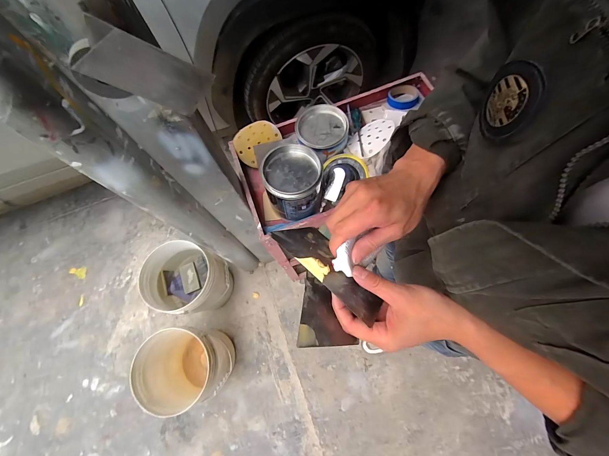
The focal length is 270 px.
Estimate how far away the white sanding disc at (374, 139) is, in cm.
77.5
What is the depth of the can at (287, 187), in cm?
71.9
